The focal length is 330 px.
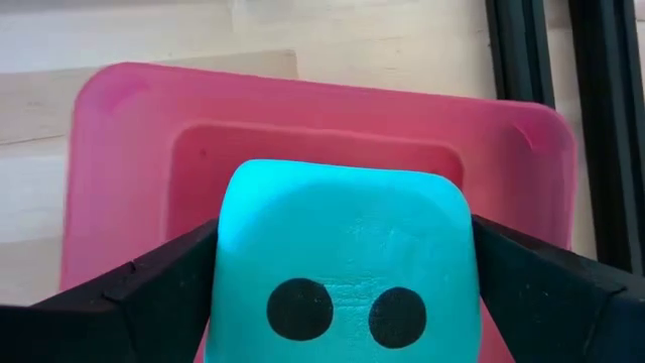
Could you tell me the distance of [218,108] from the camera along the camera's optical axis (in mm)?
173

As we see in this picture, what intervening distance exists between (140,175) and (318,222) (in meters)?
0.126

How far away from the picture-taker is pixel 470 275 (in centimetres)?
8.6

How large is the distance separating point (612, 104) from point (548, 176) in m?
0.096

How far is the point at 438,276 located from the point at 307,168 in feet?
0.144

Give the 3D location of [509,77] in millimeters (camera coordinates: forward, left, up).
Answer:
(182, -105, 58)

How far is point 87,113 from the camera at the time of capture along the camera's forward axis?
0.112 meters

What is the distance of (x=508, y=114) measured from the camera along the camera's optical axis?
0.134 meters

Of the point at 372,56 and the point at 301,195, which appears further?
the point at 372,56

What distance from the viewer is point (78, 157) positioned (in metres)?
0.112

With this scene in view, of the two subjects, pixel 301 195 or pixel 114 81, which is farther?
pixel 114 81

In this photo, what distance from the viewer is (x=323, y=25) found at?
18.4 cm

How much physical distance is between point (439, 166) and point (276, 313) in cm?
14.2

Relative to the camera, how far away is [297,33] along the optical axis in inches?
7.21

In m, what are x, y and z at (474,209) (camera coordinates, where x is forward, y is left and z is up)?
(0.188, -0.087, -0.017)

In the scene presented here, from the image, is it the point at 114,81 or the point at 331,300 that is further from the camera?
the point at 114,81

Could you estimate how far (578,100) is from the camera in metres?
0.198

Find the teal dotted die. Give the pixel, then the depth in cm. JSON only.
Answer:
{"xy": [344, 262], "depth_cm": 8.2}
